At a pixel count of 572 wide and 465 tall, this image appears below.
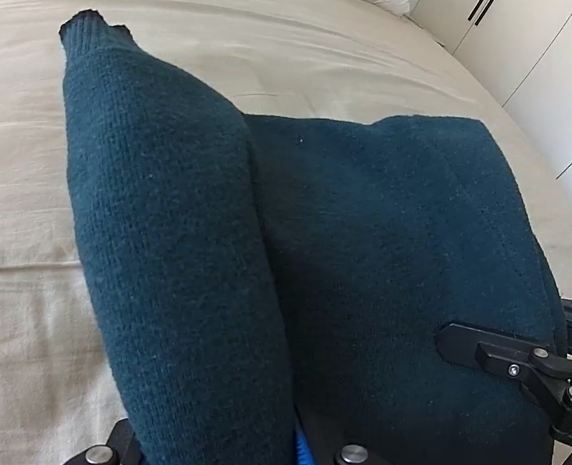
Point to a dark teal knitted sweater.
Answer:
[368, 238]

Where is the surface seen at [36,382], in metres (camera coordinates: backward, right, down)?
(-0.145, -0.134, 0.078)

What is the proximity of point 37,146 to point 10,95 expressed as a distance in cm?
10.4

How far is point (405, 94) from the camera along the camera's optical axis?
1.962 ft

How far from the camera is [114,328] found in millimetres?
81

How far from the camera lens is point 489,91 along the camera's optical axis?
1611 millimetres

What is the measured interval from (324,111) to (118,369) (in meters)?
0.406

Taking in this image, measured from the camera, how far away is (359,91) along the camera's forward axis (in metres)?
0.515

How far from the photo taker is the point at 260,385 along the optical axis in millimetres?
89

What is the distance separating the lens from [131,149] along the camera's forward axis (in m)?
0.091

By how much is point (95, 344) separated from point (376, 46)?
83.7cm

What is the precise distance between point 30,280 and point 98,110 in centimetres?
14.3

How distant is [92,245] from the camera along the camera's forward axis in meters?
0.085

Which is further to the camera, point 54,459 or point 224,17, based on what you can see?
point 224,17

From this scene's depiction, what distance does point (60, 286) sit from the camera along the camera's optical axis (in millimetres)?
183

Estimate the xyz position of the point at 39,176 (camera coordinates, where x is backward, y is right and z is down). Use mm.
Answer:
(-222, -183, -51)

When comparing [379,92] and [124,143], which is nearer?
[124,143]

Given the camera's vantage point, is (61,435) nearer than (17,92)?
Yes
